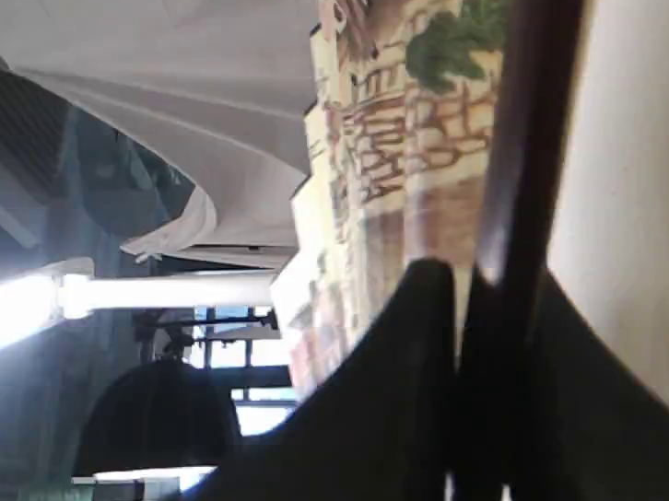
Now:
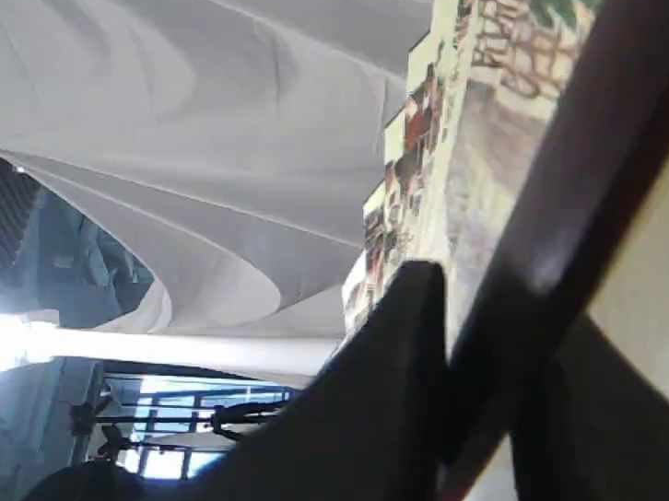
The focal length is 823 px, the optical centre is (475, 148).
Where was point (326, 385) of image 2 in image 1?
on the gripper
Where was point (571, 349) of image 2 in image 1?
on the gripper
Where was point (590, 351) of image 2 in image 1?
on the gripper
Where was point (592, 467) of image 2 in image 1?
on the gripper
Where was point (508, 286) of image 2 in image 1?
on the gripper
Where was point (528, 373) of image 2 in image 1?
on the gripper
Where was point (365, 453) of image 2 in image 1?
on the gripper
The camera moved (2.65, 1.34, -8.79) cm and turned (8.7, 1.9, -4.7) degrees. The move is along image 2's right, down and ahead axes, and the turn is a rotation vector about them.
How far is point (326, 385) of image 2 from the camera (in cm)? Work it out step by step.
Same point in image 1: it moves with the camera, so can't triangulate
Depth by eye ≈ 8.2 cm
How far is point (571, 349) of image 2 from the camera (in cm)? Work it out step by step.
Same point in image 1: it moves with the camera, so can't triangulate
Depth by eye ≈ 9.0 cm
